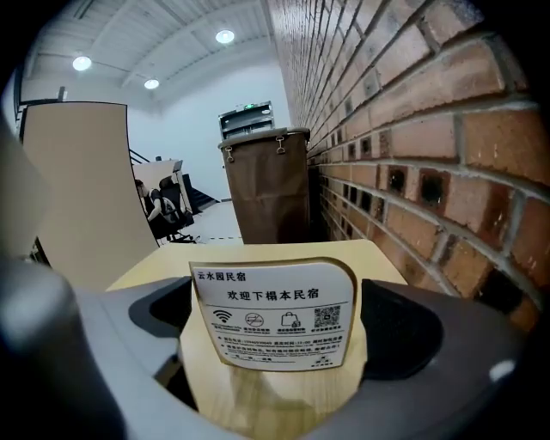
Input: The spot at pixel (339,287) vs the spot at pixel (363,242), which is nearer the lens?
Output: the spot at pixel (339,287)
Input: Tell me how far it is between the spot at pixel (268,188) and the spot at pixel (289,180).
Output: 95 millimeters
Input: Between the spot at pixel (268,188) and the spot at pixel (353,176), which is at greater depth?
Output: the spot at pixel (268,188)
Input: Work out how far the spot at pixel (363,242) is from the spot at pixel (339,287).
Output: 234 millimeters
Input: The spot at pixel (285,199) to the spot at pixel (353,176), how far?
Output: 291 millimeters
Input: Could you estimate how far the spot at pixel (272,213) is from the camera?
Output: 579 millimeters
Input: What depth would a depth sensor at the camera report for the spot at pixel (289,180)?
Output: 523 millimeters
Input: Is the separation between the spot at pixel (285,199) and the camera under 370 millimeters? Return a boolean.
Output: false
